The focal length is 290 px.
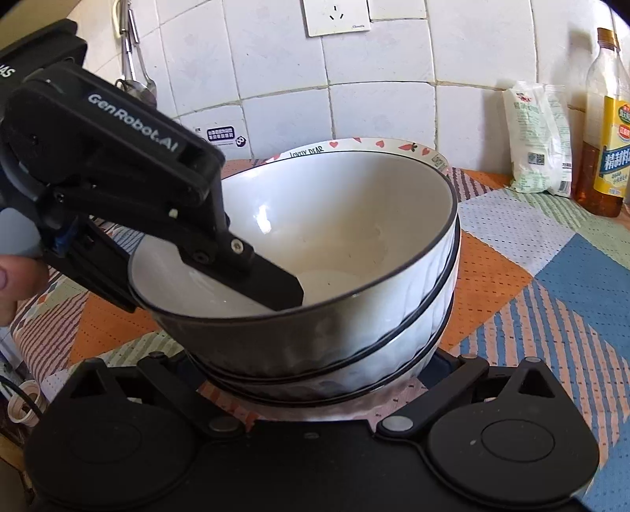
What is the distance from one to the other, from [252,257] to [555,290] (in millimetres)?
215

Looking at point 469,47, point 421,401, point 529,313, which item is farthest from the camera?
point 469,47

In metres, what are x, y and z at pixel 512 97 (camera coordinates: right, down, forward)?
(0.246, -0.214, 0.240)

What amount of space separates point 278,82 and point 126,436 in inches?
18.20

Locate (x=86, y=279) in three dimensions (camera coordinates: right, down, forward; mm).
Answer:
(-113, 3, 117)

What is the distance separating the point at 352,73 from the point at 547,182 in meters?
0.298

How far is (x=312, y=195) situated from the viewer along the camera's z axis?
0.457ft

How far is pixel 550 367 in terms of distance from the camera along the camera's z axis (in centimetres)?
12.0

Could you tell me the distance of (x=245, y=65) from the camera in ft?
1.201

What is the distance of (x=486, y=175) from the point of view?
0.336m

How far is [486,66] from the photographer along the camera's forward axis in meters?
0.253

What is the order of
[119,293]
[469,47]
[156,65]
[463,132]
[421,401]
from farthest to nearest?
[156,65] → [463,132] → [469,47] → [119,293] → [421,401]

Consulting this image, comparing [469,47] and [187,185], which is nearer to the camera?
[187,185]

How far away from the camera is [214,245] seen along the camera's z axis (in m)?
0.094

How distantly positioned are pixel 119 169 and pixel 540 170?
40.0 cm

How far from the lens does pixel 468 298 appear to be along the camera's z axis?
0.575ft

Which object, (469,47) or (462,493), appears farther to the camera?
(469,47)

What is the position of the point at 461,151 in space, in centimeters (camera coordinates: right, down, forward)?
(21.4, -17.2, 34.4)

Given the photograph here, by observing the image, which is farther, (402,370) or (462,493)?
(402,370)

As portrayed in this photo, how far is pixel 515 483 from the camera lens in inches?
1.25

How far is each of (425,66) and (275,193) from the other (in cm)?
32.5

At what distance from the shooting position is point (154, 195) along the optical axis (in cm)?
7.5
